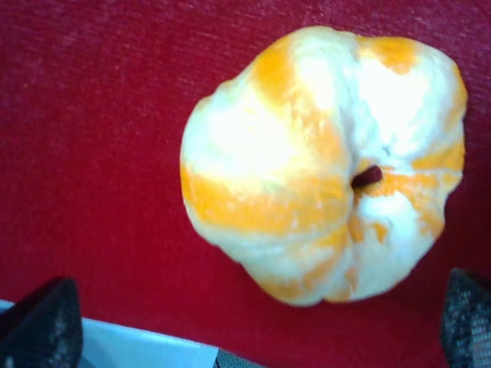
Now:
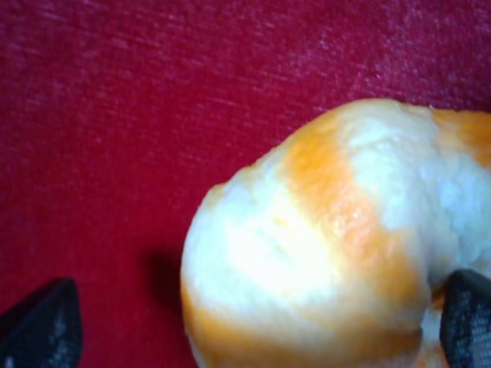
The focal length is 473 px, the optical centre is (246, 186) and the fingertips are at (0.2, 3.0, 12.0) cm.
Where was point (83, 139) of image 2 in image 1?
[105, 67]
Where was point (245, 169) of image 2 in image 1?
[225, 82]
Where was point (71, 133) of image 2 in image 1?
[96, 62]
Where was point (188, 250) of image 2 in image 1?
[185, 138]
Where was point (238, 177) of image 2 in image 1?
[220, 87]
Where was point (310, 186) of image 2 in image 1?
[269, 83]
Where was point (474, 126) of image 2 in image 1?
[383, 42]
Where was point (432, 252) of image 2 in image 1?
[351, 126]
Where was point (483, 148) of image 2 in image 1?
[388, 55]
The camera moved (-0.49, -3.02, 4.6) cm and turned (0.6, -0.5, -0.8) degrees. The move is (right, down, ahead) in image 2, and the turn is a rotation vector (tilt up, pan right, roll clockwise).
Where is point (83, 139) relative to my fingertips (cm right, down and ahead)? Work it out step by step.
Match in image 1: (105, 67)
Lens distortion: small
Without the rotation = (105, 67) rotated by (-0.6, 0.5, 0.8) degrees = (111, 71)
Disparity in y = 71 - 139 = -68 px
Pixels from centre = 71 - 186 = -115 px
Depth = (focal length · move down - pixels from centre · move ahead) / disparity = (473 · (-3.02) - (-115) · 4.6) / (-68) = (-1428.46 - (-529)) / (-68) = -899.46 / (-68) = 13.2 cm
Right of the camera = (x - centre x) · depth / focal length = (83 - 246) · 13.2 / 473 = -4.5 cm
Down from the camera = (y - centre y) · depth / focal length = (139 - 186) · 13.2 / 473 = -1.3 cm
Offset = (right, down, depth) - fingertips = (-4.5, -1.3, 13.2) - (0.2, 3.0, 12.0) = (-4.7, -4.3, 1.2) cm
Between the fingers? no
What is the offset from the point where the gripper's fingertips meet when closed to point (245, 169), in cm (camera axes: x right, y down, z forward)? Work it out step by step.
Match in image 1: (225, 82)
Lens distortion: small
Without the rotation = (225, 82) rotated by (-0.6, 0.5, 0.8) degrees = (231, 87)
Disparity in y = 87 - 169 = -82 px
Pixels from centre = 87 - 186 = -99 px
Depth = (focal length · move down - pixels from centre · move ahead) / disparity = (473 · (-3.02) - (-99) · 4.6) / (-82) = (-1428.46 - (-455.4)) / (-82) = -973.06 / (-82) = 11.9 cm
Right of the camera = (x - centre x) · depth / focal length = (245 - 246) · 11.9 / 473 = 0.0 cm
Down from the camera = (y - centre y) · depth / focal length = (169 - 186) · 11.9 / 473 = -0.4 cm
Offset = (right, down, depth) - fingertips = (0.0, -0.4, 11.9) - (0.2, 3.0, 12.0) = (-0.2, -3.4, -0.1) cm
Between the fingers? no
